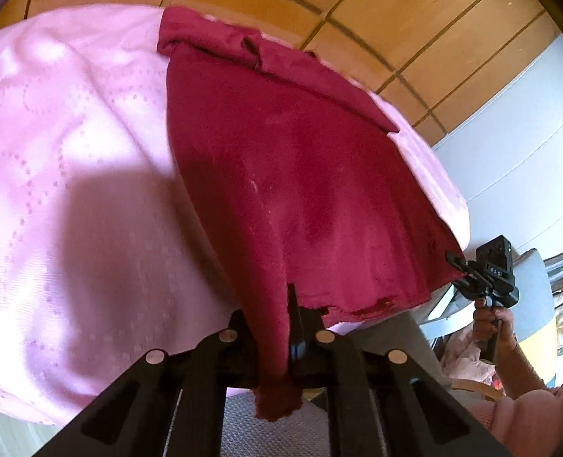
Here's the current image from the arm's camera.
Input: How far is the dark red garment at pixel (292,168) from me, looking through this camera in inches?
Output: 7.1
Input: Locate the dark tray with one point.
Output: dark tray not found
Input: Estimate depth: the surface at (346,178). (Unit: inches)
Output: 8.4
